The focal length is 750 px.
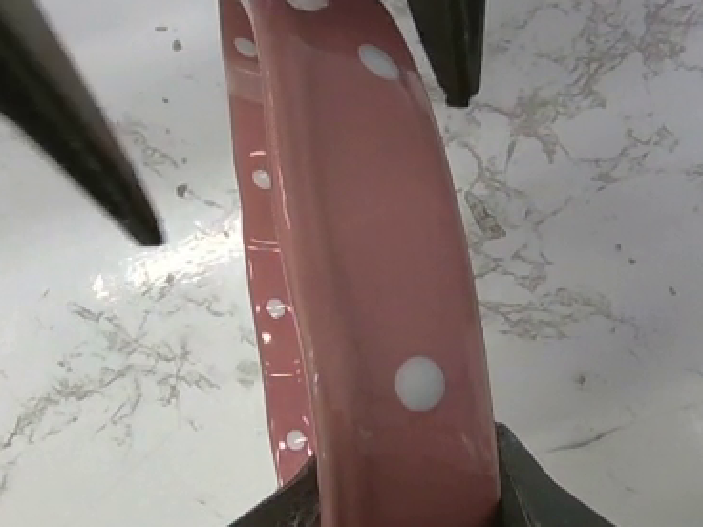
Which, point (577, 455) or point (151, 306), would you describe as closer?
point (577, 455)

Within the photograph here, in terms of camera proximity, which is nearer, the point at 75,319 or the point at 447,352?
the point at 447,352

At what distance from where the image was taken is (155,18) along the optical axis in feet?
1.28

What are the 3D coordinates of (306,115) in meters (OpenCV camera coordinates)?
(-0.005, -0.018, 0.096)

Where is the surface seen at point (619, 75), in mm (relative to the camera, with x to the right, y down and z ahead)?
(124, -87, 343)

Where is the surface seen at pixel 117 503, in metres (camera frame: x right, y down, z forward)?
(-0.116, 0.119, 0.374)

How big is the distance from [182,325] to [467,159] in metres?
0.16

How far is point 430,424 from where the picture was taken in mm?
89

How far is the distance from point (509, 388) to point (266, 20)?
267 mm

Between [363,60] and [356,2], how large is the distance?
14mm

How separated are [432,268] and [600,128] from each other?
27.6 centimetres

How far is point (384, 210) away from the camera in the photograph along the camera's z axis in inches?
3.73

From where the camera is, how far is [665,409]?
0.33m

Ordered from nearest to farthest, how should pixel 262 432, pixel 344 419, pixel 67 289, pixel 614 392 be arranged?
pixel 344 419
pixel 614 392
pixel 262 432
pixel 67 289

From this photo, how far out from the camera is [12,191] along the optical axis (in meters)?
0.40

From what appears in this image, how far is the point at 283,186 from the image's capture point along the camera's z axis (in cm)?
9.3

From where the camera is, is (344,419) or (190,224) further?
(190,224)

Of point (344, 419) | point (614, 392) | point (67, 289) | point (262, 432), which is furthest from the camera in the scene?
point (67, 289)

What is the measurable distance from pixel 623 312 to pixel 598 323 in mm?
12

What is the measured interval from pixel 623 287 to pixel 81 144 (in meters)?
0.27

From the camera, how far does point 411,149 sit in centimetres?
10.1

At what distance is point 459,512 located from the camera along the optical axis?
0.300 feet

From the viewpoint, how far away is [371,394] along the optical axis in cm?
8.7
